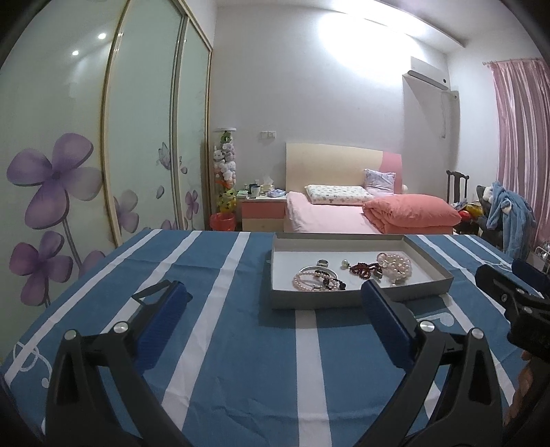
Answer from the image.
Input: Pick the farther one: the spot at pixel x=323, y=362 or the spot at pixel x=430, y=164.
Output: The spot at pixel x=430, y=164 is further.
Input: The spot at pixel x=279, y=242 is how far from the camera? I need it in cm. Round it.
Output: Maybe 46 cm.
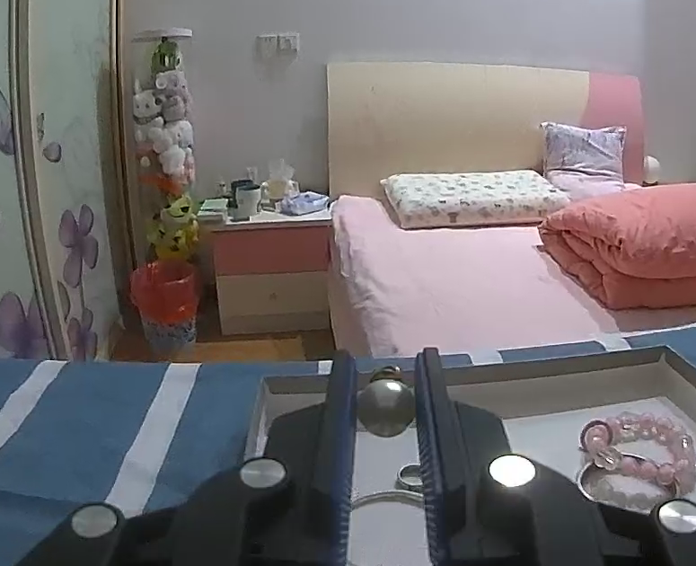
Input: Pick the farther one: the spot at pixel x=387, y=287 or the spot at pixel x=114, y=50.
Output: The spot at pixel x=114, y=50 is further.
Input: The spot at pixel x=242, y=197 is how far from the camera? I need it in cm. Round it.
Output: Maybe 209 cm.
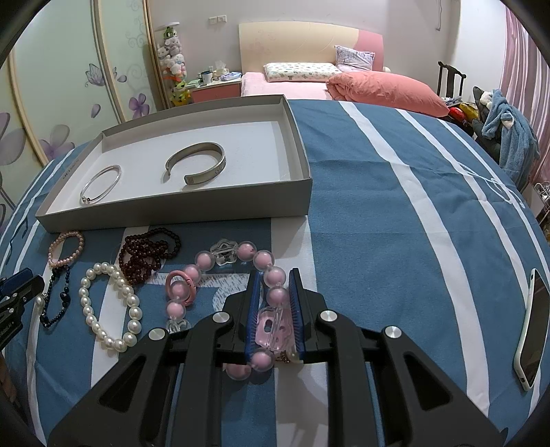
Input: Pick the farther one: the spot at pixel x=368, y=171 or the spot at pixel x=140, y=213.
Output: The spot at pixel x=368, y=171 is further.
Input: The spot at pixel x=172, y=129 is how far from the camera? I need it in cm. Round it.
Output: Maybe 27 cm.
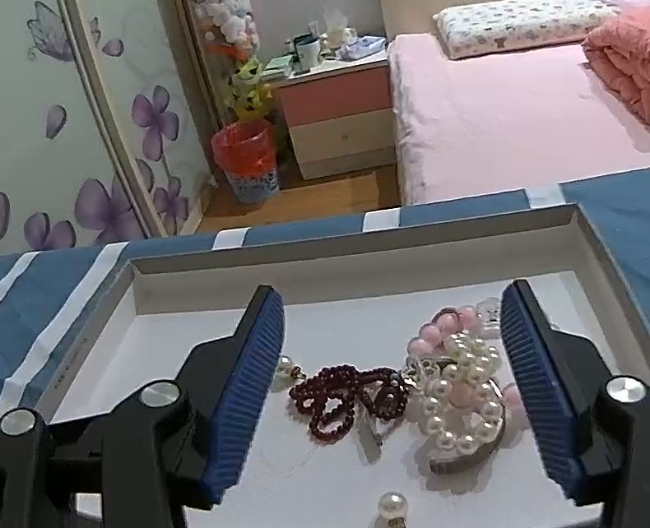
Input: Pick the farther one: the spot at pixel x=266, y=87 or the spot at pixel x=374, y=280.
Output: The spot at pixel x=266, y=87 is further.
Input: The spot at pixel x=419, y=500 is how far from the camera? I need it in cm. Round it.
Output: Maybe 21 cm.
